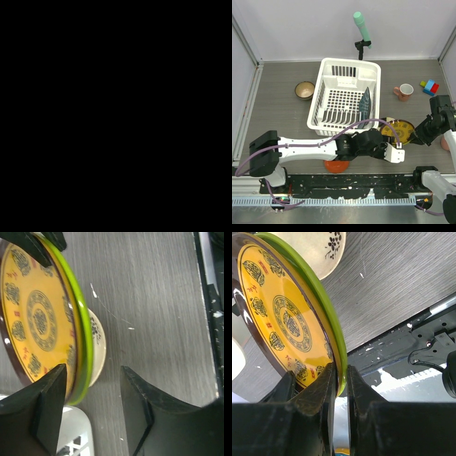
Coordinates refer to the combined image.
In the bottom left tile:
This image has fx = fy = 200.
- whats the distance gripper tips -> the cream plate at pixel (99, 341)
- 0.153 m
